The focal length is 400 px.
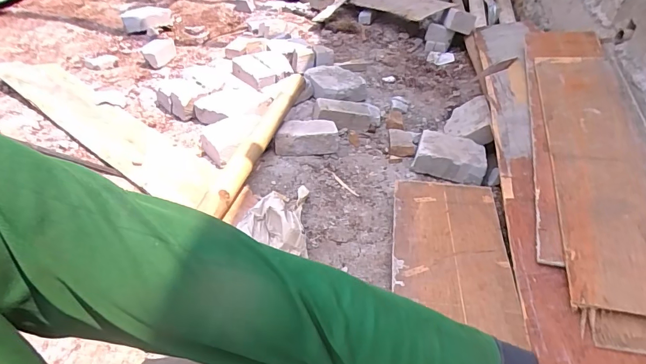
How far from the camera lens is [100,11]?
7.057 feet

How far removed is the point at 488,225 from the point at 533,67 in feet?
2.479

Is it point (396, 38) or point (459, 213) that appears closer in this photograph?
point (459, 213)

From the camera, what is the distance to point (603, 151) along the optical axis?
103.3 cm

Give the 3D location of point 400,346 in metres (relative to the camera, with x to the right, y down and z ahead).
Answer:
(0.057, 0.120, 0.293)

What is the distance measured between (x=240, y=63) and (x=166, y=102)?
0.365 metres

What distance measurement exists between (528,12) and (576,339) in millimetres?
2120

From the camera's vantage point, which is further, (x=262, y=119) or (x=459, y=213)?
(x=262, y=119)

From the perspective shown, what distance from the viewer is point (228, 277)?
0.262m

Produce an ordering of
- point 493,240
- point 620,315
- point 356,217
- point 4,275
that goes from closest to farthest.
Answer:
point 4,275, point 620,315, point 493,240, point 356,217

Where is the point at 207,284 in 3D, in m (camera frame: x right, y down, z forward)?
(-0.074, 0.066, 0.257)

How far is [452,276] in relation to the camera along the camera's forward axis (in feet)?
2.801

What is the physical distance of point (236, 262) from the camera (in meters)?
0.267

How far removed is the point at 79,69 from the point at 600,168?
181.7 cm

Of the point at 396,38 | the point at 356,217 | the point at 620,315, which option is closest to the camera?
the point at 620,315

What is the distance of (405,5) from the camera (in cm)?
231.0

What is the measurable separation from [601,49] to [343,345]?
1623mm

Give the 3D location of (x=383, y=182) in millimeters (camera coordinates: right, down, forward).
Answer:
(183, 2, 1211)

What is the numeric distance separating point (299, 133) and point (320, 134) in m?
0.065

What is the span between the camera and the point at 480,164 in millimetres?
1222

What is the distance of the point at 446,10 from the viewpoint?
2.115m

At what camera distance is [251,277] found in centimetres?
26.6

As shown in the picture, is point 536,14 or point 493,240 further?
point 536,14
